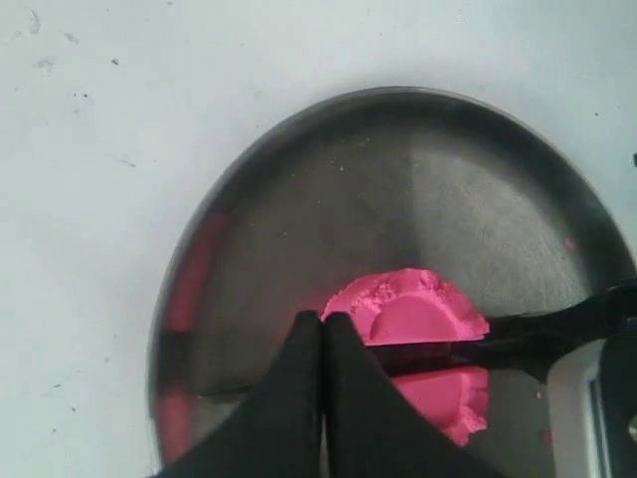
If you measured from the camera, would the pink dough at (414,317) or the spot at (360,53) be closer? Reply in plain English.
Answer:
Checking the pink dough at (414,317) against the spot at (360,53), the one with less depth is the pink dough at (414,317).
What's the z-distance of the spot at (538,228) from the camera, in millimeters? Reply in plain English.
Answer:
The spot at (538,228) lies at roughly 273 millimeters from the camera.
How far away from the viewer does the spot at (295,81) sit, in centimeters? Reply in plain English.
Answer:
The distance from the camera to the spot at (295,81) is 24.7 centimeters.
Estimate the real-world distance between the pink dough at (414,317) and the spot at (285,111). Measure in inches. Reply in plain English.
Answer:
The 3D distance between the pink dough at (414,317) and the spot at (285,111) comes to 4.5 inches.
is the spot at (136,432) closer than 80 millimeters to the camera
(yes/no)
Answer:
no
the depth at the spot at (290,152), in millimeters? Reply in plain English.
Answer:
The camera is separated from the spot at (290,152) by 229 millimeters.
